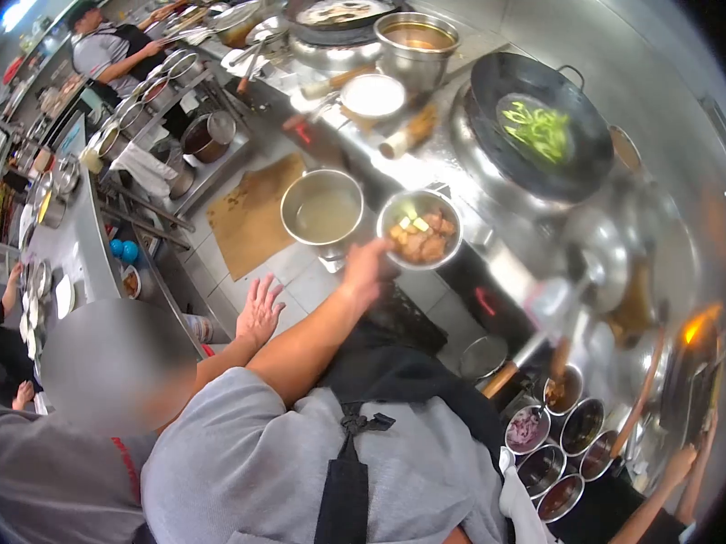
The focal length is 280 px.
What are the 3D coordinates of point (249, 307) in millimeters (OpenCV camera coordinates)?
(-258, 82, 599)

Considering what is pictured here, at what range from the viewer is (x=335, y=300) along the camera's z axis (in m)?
0.440

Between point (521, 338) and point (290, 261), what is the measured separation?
45.40 inches

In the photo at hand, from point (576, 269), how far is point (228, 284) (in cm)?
166.0

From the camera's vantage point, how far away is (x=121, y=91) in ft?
2.698

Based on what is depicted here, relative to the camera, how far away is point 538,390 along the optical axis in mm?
619

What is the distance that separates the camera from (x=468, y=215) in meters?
0.630

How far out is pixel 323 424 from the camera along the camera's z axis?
196 mm

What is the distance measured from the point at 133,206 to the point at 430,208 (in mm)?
1593

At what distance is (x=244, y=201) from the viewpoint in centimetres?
155.9

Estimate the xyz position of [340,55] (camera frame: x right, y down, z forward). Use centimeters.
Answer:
(-6.8, -80.2, 80.0)

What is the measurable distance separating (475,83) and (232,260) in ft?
4.953

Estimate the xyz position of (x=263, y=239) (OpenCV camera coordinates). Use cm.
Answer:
(-54.4, -18.3, 146.6)

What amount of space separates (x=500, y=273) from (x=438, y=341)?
0.858 meters

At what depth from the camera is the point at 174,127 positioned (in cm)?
143.0

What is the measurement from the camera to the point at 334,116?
71.9cm

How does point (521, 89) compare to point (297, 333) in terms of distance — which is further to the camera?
point (521, 89)

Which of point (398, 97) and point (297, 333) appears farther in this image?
point (398, 97)

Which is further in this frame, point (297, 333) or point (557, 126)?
point (557, 126)

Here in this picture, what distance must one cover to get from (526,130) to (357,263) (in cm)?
59.6

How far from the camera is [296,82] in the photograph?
29.02 inches
